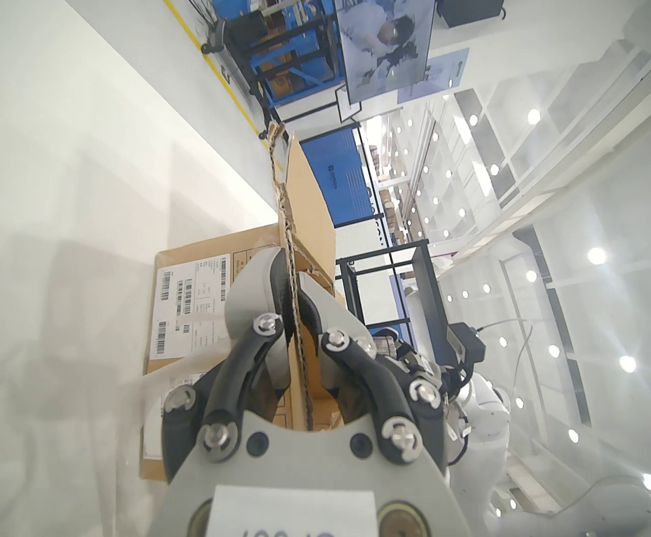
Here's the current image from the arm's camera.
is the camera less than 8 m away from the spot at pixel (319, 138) Yes.
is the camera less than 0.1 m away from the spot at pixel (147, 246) No.
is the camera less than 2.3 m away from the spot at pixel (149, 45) Yes.
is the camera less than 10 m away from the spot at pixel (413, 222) Yes.
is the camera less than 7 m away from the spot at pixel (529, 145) Yes.
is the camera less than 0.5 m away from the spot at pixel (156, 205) Yes.
